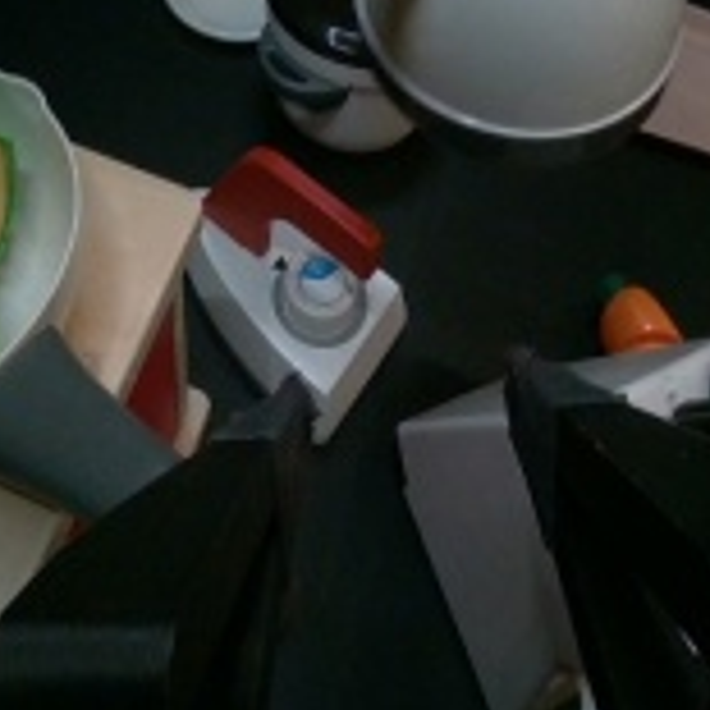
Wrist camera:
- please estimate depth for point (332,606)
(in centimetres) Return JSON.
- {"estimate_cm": 33.7}
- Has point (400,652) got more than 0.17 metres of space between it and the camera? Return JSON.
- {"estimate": true}
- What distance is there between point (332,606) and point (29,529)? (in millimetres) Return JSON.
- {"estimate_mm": 152}
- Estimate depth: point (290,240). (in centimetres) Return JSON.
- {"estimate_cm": 37.5}
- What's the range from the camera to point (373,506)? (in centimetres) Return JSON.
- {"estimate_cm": 36.1}
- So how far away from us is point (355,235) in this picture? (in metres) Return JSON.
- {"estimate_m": 0.340}
